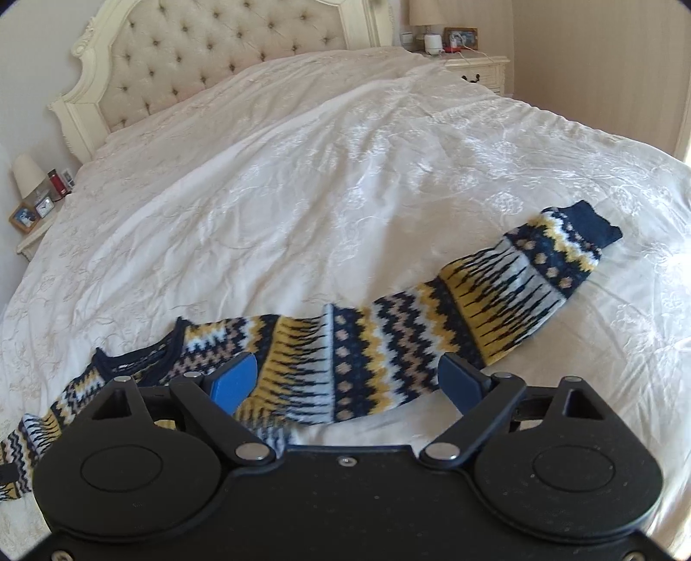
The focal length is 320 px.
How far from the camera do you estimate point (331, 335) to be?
340 mm

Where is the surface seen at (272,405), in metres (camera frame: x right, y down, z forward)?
(-0.080, 0.127, 0.307)

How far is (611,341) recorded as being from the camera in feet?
0.633

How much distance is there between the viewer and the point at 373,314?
347 millimetres

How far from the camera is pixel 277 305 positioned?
0.405 metres

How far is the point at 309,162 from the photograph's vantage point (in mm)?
644

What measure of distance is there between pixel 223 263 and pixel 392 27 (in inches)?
64.40

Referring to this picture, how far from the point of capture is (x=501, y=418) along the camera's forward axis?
6.5 centimetres

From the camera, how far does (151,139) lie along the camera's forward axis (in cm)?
99.4

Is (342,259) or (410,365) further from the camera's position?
(342,259)

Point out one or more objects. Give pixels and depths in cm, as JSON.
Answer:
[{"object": "navy cuff", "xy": [592, 222], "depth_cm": 28.4}]

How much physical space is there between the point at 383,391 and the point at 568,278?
0.668 ft

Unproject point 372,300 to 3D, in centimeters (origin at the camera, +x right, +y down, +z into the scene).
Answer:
(2.7, 2.1, 37.2)

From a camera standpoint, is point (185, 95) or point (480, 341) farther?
point (185, 95)

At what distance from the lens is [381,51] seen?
1164mm

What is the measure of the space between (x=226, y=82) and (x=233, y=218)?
98.5 cm

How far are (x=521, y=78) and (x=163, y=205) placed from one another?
214.5cm
